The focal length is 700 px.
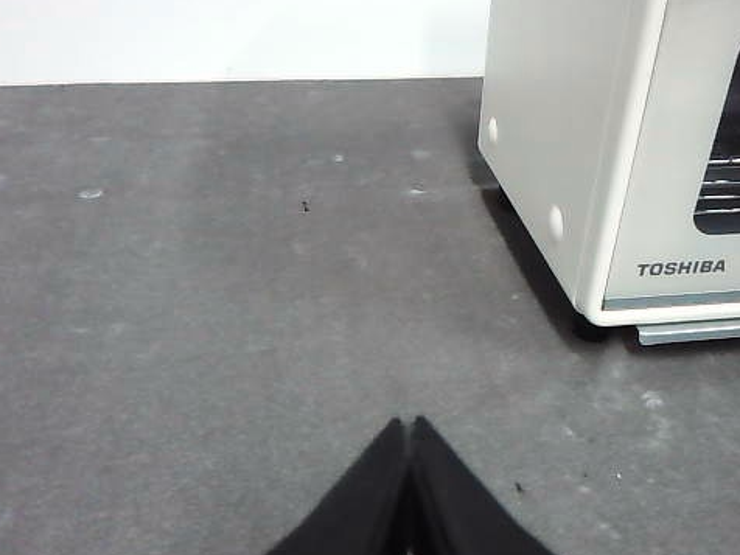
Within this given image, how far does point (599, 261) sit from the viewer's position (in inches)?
11.92

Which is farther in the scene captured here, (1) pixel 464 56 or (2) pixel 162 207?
(1) pixel 464 56

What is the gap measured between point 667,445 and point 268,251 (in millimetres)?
248

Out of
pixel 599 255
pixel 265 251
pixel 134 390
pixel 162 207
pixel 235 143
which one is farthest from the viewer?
pixel 235 143

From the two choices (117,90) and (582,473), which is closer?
(582,473)

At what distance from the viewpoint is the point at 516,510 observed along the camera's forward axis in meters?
0.265

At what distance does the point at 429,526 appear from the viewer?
0.292 feet

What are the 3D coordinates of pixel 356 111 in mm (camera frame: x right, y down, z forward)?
(-12, -153, 647)

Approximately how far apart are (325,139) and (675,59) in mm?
368

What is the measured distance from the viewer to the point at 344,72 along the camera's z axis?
72.0 centimetres

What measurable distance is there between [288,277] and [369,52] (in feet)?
1.257

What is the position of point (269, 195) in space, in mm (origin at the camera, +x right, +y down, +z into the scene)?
(-70, -58, 497)

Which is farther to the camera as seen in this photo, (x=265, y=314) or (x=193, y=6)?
(x=193, y=6)

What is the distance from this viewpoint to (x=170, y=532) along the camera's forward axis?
26.1cm

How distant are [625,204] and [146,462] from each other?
0.723ft

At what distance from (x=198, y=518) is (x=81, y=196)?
0.989 ft

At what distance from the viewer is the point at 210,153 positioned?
22.06 inches

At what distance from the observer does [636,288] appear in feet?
1.024

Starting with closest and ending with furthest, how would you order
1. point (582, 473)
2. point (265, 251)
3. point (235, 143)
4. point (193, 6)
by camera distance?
1. point (582, 473)
2. point (265, 251)
3. point (235, 143)
4. point (193, 6)

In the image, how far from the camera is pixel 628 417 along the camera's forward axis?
1.003 ft

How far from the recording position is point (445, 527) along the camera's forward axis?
0.271 ft

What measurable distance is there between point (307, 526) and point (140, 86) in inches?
27.07

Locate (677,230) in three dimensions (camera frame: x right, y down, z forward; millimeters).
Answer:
(132, -20, 297)
